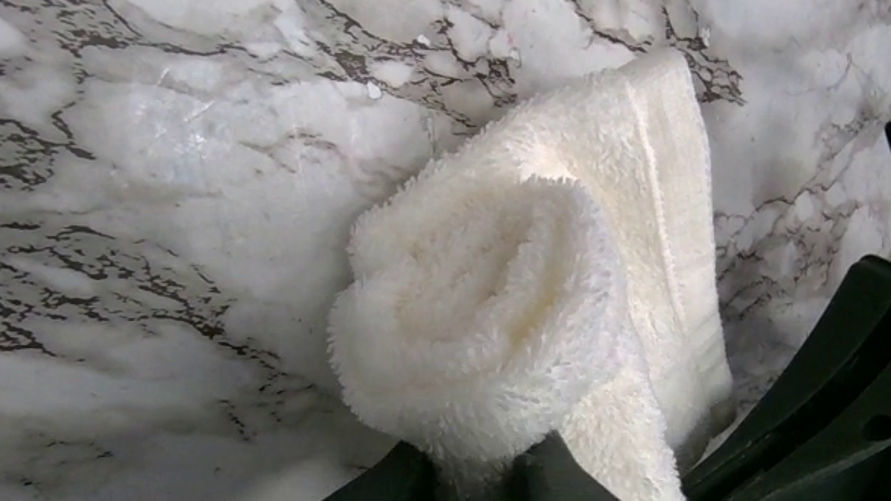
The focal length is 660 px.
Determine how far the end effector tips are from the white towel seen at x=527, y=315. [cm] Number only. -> 3.5
